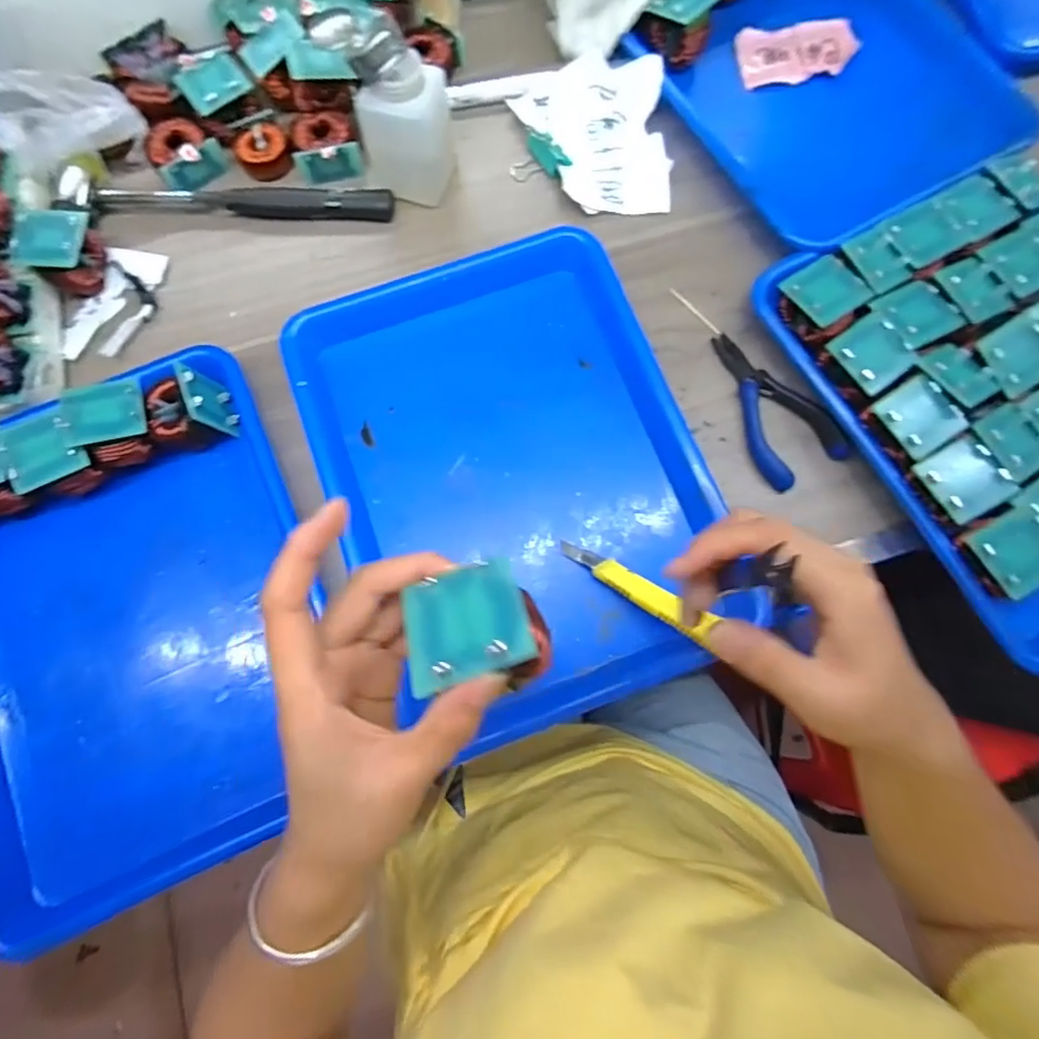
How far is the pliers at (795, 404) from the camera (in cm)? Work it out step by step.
Edge pixels: (713, 336), (793, 484)
Actual size across the view ~ 12.4 cm
Apparent size = sqrt((793 - 713)**2 + (484 - 336)**2) = 168 px
Focal length ~ 560 px
Depth = focal length * actual size / apparent size = 560 * 12.4 / 168 = 41.3 cm
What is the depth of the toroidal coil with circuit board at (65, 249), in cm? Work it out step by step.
Edge pixels: (10, 256), (108, 256)
Actual size across the view ~ 7.3 cm
Apparent size = 108 - 10 = 98 px
Depth = focal length * actual size / apparent size = 560 * 7.3 / 98 = 41.7 cm
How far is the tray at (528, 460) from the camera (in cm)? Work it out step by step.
Edge pixels: (433, 268), (600, 703)
Actual size across the view ~ 32.9 cm
Apparent size = sqrt((600 - 433)**2 + (703 - 268)**2) = 466 px
Depth = focal length * actual size / apparent size = 560 * 32.9 / 466 = 39.5 cm
